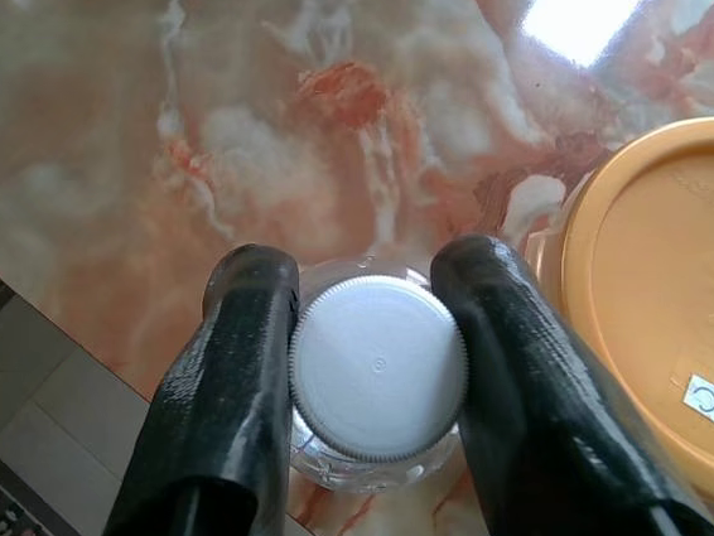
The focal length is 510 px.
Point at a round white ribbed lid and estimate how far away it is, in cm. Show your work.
Pixel: (377, 353)
Opposite edges: (378, 276), (378, 460)
Size in the image = 460 - 276 = 184 px
True size ≈ 2.8 cm
Depth = focal length * true size / size in the image = 510 * 2.8 / 184 = 7.8 cm
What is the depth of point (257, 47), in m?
0.252
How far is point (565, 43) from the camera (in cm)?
25.5
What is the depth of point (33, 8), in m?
0.262
